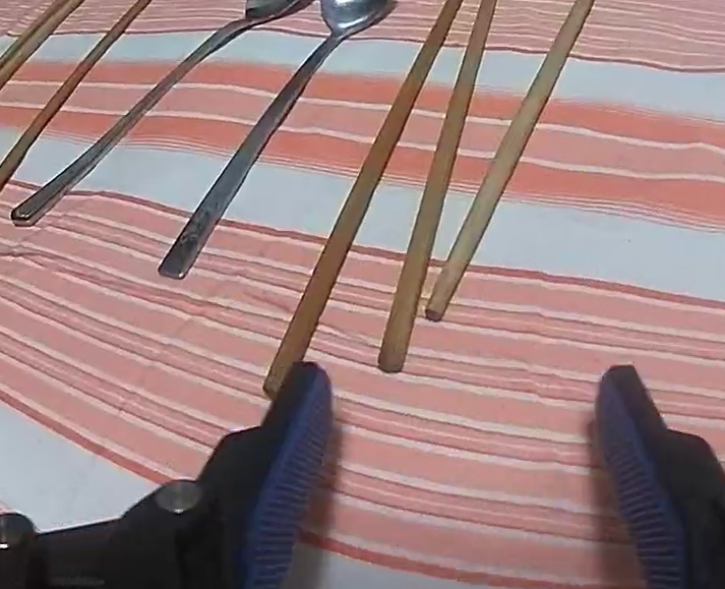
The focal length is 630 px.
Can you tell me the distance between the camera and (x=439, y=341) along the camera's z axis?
153mm

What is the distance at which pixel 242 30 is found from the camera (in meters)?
0.263

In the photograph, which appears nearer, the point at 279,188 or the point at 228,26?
the point at 279,188

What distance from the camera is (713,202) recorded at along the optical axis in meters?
0.163

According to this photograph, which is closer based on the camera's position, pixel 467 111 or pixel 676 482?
pixel 676 482

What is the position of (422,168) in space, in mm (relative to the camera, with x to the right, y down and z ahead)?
(18, -39, 191)

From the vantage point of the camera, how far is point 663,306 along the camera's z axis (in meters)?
0.147

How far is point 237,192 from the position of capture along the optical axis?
0.646ft

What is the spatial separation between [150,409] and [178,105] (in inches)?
5.19

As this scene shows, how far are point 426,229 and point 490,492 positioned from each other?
0.257 ft

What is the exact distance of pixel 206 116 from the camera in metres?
0.225

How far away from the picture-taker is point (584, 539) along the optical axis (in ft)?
0.383

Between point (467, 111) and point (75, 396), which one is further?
point (467, 111)

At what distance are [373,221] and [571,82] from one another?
3.69 inches

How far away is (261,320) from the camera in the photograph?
16.5 centimetres

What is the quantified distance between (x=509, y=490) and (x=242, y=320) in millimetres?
81

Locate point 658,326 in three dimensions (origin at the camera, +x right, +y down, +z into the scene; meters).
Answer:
(0.073, 0.009, 0.143)

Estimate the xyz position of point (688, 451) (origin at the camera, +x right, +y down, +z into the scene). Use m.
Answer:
(0.049, 0.026, 0.085)

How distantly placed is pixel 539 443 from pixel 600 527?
0.079 ft

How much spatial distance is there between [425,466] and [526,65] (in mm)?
156

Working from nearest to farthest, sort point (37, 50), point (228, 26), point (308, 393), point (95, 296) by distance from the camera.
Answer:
point (308, 393) → point (95, 296) → point (228, 26) → point (37, 50)

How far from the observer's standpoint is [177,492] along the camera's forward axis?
0.084 m

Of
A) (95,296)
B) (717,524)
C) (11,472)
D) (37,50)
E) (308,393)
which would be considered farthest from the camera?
(37,50)
